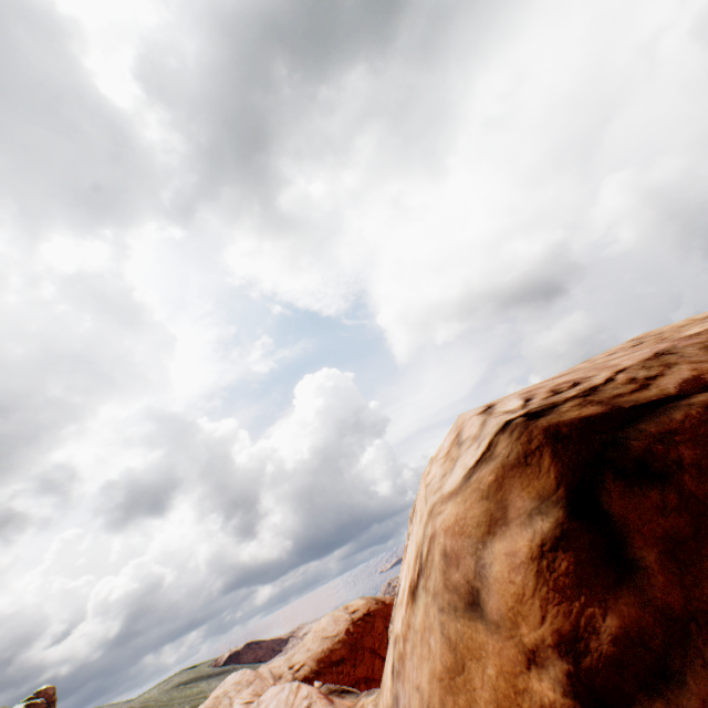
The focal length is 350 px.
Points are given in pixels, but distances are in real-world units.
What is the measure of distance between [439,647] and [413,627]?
61 centimetres

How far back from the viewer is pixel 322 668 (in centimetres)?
2302

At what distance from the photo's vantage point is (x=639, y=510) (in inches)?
65.6

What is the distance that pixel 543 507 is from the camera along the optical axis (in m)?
1.89

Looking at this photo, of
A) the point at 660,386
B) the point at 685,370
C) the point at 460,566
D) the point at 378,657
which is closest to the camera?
the point at 460,566

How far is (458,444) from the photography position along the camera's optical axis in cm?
320

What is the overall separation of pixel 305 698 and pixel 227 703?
44.0 feet

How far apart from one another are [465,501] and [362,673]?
28.9 meters

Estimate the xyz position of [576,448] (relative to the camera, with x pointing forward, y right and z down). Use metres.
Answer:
(1.96, 1.23, 0.52)

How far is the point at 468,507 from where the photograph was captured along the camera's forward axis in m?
2.24

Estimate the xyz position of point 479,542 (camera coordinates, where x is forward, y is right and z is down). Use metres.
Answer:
(2.08, 0.74, 1.11)

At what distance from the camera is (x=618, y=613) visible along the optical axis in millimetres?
1489

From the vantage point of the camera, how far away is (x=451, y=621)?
2.11m

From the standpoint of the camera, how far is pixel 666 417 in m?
1.93

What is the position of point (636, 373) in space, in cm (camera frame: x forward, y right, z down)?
(275, 220, 15)

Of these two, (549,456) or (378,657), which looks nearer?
(549,456)

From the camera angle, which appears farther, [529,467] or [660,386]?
[660,386]

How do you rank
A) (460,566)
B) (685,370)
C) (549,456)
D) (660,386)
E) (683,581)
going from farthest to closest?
(685,370) > (660,386) > (460,566) > (549,456) > (683,581)

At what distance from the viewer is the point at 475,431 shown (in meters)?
3.02

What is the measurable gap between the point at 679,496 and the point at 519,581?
85cm

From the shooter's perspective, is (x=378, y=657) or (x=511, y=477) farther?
(x=378, y=657)

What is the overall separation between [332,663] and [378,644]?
11.1ft

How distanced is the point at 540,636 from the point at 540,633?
0.01m
